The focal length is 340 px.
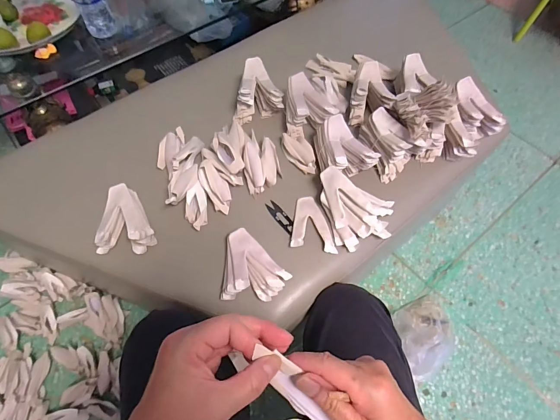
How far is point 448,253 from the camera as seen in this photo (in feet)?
3.298

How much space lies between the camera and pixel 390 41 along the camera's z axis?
86.2cm

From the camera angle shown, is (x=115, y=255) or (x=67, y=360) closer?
(x=115, y=255)

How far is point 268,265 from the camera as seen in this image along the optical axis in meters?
0.560

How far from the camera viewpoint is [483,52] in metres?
1.515

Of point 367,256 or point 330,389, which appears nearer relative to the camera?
point 330,389

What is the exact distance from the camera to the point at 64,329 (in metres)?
0.844

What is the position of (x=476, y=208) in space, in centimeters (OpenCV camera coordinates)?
(63.3, -0.6, 109.4)

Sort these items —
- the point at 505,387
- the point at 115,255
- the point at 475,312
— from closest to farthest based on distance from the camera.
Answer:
the point at 115,255 < the point at 505,387 < the point at 475,312

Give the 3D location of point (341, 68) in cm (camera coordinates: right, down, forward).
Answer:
(15.1, -34.8, 83.4)

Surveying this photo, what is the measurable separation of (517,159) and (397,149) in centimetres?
83.1

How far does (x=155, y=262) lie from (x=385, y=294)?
0.638 meters

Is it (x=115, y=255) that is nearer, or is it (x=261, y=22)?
(x=115, y=255)

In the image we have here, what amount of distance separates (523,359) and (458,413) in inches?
9.09

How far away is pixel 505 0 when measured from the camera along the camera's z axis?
1.800m

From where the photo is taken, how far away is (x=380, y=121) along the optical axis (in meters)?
0.663

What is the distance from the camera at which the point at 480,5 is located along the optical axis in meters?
1.601

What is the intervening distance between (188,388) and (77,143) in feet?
2.271

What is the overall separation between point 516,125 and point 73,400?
163.9 cm

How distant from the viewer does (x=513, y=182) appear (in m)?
1.142

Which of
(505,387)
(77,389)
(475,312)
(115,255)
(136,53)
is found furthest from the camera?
(136,53)

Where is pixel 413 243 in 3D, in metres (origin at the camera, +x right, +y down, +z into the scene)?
(0.398, 0.101, 1.011)

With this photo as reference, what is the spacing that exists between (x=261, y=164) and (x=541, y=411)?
889 millimetres
